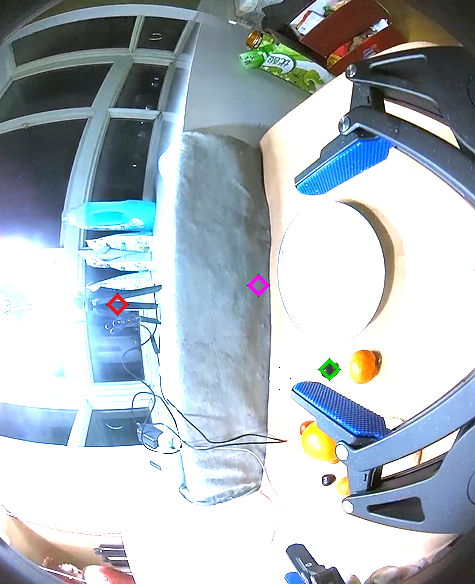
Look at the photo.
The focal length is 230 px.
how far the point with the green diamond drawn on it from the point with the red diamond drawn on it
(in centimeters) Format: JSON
{"value_cm": 44.4}
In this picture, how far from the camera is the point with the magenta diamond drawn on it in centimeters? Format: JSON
{"value_cm": 40.9}
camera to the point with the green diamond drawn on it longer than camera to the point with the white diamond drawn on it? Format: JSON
{"value": false}
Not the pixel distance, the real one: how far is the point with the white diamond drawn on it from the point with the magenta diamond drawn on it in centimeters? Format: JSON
{"value_cm": 17.9}
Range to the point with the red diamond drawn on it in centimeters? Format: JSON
{"value_cm": 46.6}
